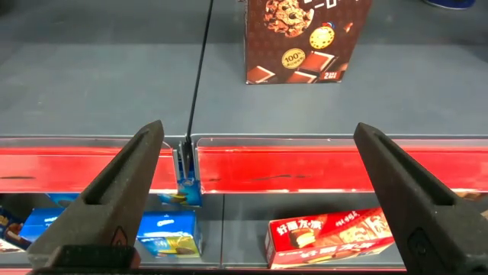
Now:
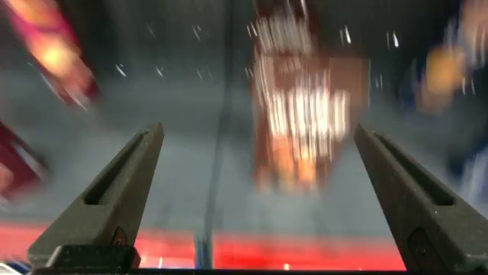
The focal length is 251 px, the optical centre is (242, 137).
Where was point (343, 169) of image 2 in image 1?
[361, 66]
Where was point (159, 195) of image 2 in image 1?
[123, 104]
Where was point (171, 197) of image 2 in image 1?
[138, 105]
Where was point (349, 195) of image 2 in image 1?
[372, 92]
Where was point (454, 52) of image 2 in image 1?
out of view
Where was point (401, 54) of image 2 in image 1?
out of view
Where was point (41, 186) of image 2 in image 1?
out of view
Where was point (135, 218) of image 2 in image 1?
on the gripper
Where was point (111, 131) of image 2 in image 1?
[62, 42]
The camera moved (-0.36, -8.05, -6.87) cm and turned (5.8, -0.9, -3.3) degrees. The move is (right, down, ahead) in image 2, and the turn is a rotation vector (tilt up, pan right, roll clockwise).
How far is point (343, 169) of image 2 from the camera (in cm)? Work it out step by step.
In image 1: (361, 66)
Lens distortion: small
Corrected for the turn = (361, 66) rotated by (-5.8, 0.9, 3.3) degrees = (366, 99)
Disparity in y = 99 - 169 = -70 px
Pixels from centre = 99 - 137 = -38 px
Depth = (focal length × move down - pixels from centre × move ahead) / disparity = (251 × (-8.05) - (-38) × (-6.87)) / (-70) = (-2020.55 - 261.06) / (-70) = -2281.61 / (-70) = 32.6 cm
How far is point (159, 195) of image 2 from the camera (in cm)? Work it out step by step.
In image 1: (123, 104)
Lens distortion: small
Corrected for the turn = (123, 104) rotated by (-5.8, 0.9, 3.3) degrees = (130, 123)
Disparity in y = 123 - 195 = -72 px
Pixels from centre = 123 - 137 = -14 px
Depth = (focal length × move down - pixels from centre × move ahead) / disparity = (251 × (-8.05) - (-14) × (-6.87)) / (-72) = (-2020.55 - 96.18) / (-72) = -2116.73 / (-72) = 29.4 cm
